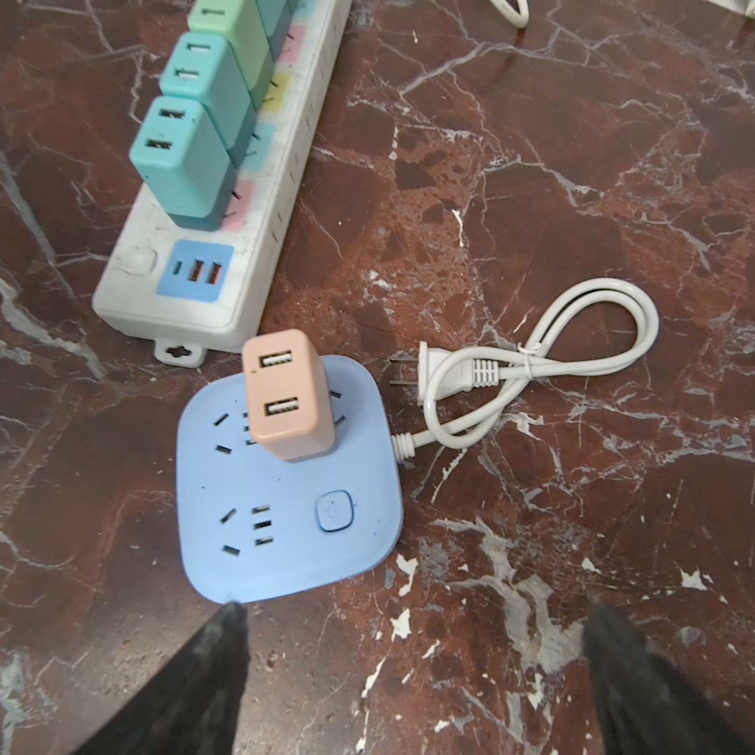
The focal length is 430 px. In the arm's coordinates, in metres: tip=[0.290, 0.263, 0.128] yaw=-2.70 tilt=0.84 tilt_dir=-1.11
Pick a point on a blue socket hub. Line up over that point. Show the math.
Blue socket hub: at (280, 562)
Spot straight below the gripper: (410, 589)
Gap right in the picture ≈ -0.055 m
Gap up in the picture ≈ 0.012 m
Picture right, in the arm's axes = (cos(yaw), sin(yaw)) = (cos(-2.70), sin(-2.70)) = (-0.904, -0.427)
Picture up, in the arm's axes = (-sin(yaw), cos(yaw)) = (0.427, -0.904)
Move = gap right × picture right + gap up × picture up = -0.055 × (-0.904, -0.427) + 0.012 × (0.427, -0.904) = (0.055, 0.013) m
Goal = tip + move = (0.290, 0.263) + (0.055, 0.013) = (0.345, 0.276) m
Distance to move = √(0.055² + 0.013²) = 0.057 m
Lined up before moving (within 0.02 m)? 0.057 ≥ 0.02, so no
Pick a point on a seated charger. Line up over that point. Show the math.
Seated charger: at (287, 398)
Spot straight below the gripper: (410, 589)
Gap right in the picture ≈ -0.045 m
Gap up in the picture ≈ 0.066 m
Picture right, in the arm's axes = (cos(yaw), sin(yaw)) = (cos(-2.70), sin(-2.70)) = (-0.904, -0.427)
Picture up, in the arm's axes = (-sin(yaw), cos(yaw)) = (0.427, -0.904)
Move = gap right × picture right + gap up × picture up = -0.045 × (-0.904, -0.427) + 0.066 × (0.427, -0.904) = (0.069, -0.040) m
Goal = tip + move = (0.290, 0.263) + (0.069, -0.040) = (0.359, 0.223) m
Distance to move = √(0.069² + (-0.040)²) = 0.080 m
Lined up before moving (within 0.02 m)? 0.080 ≥ 0.02, so no
